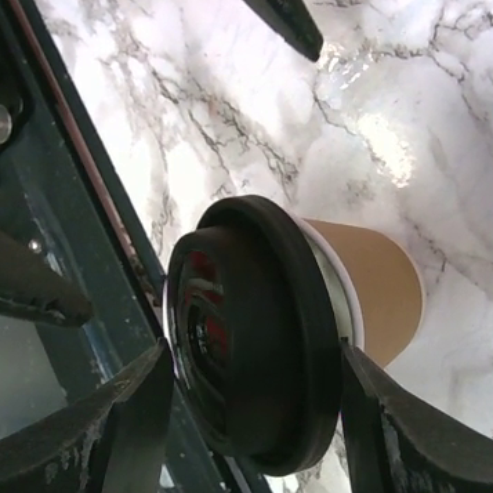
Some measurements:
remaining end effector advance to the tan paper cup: 4.6 centimetres
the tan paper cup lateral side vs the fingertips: right
